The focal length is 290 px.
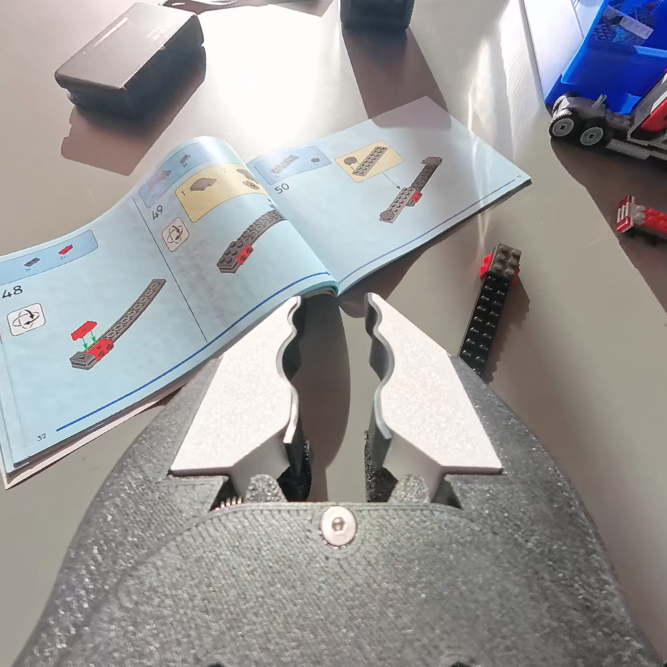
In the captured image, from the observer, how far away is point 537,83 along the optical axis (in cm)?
28.8

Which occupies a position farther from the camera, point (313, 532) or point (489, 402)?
point (489, 402)

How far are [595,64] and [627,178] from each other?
0.094 metres

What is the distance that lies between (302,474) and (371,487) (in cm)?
3.4

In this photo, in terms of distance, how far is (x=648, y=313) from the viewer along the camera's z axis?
190 mm

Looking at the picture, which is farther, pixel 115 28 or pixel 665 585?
pixel 115 28

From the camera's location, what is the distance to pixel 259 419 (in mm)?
74

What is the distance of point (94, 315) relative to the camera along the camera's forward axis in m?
0.168

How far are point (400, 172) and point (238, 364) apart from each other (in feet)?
0.689

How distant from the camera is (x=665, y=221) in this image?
20.7 cm

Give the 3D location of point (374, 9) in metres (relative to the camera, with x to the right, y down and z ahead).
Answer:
(0.042, -0.331, 0.292)

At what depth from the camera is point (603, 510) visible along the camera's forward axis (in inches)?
5.70

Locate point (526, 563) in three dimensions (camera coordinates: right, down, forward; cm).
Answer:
(3.1, 3.6, 4.6)

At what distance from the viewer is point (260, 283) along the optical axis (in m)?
0.153

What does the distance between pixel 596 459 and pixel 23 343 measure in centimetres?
31.4

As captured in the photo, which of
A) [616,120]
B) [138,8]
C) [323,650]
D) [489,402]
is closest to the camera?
[323,650]

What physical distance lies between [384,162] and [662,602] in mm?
298

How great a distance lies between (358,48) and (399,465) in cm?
39.2

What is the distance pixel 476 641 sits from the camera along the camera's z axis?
0.039m

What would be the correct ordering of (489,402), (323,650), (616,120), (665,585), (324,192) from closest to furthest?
(323,650), (489,402), (665,585), (324,192), (616,120)

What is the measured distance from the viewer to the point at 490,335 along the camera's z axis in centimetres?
17.2

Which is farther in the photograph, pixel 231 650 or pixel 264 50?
pixel 264 50

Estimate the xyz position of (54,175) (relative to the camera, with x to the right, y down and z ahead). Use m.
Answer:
(-0.198, -0.112, 0.208)
